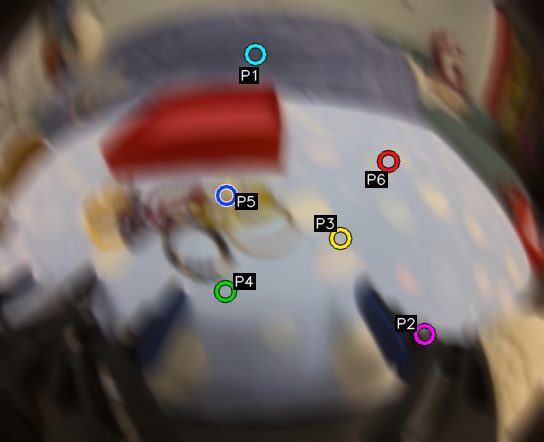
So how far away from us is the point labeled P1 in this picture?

92.2 cm

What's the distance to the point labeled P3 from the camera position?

18.0 cm

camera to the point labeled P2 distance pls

6.0 cm

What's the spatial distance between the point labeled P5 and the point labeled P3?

11.9 cm

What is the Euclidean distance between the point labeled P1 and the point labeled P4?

132.0 cm

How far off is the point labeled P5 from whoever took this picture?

21.2 cm

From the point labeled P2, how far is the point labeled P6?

28.5 cm

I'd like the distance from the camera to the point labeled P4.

14.6 cm

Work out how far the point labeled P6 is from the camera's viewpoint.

27.6 cm

